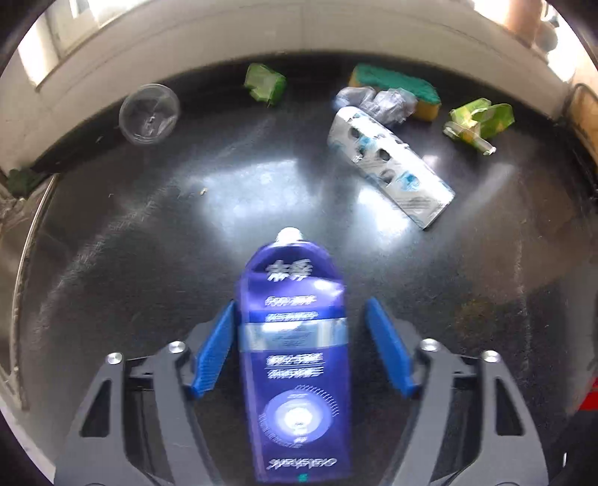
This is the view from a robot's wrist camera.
The picture puts the purple tube located at (296, 359) at a depth of 91 mm.
Seen from the camera, the desk located at (149, 243) lies at a depth of 149 mm.
Point (148, 74) appears at a camera distance of 198 mm.
Of point (181, 376) and point (403, 133), the camera is farther from point (403, 133).
As the crow flies, point (148, 74) to the purple tube located at (296, 359) is 366 mm.
Looking at point (133, 354) and point (388, 67), the one further back is point (388, 67).
